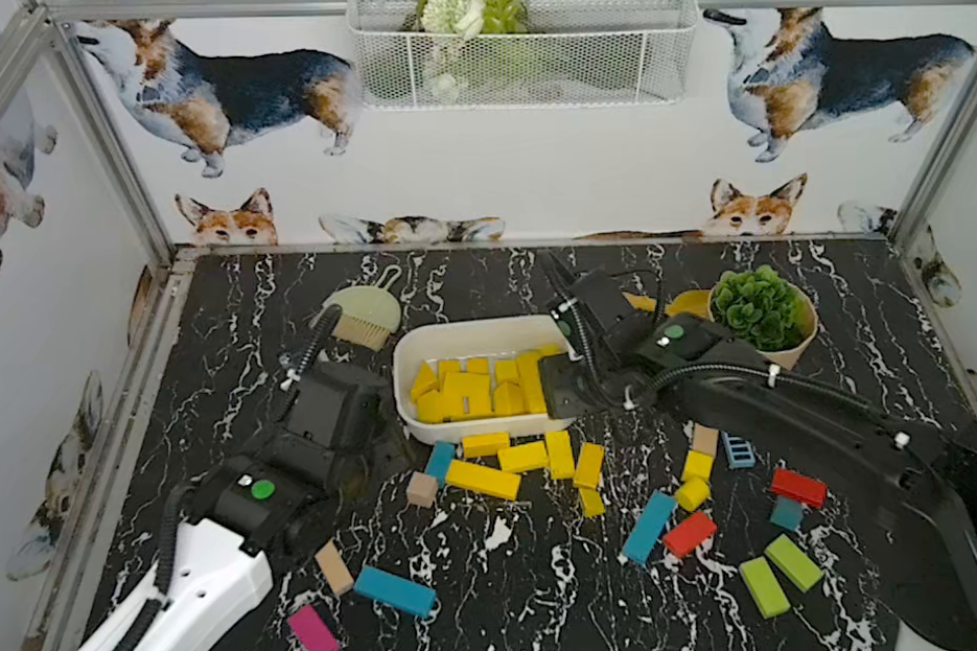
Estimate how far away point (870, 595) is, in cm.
88.4
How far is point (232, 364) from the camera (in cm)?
110.6
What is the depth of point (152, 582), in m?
0.49
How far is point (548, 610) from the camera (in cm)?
87.6
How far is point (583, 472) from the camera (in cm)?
97.1
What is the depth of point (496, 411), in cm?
102.2
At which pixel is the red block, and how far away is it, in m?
(684, 539), 0.925 m
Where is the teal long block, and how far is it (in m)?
(401, 593), 0.880 m
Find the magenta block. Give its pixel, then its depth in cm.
(306, 624), 86.1 cm
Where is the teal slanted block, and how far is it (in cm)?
(647, 526), 92.9 cm
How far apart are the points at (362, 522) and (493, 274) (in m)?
0.44
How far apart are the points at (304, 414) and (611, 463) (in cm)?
51.4
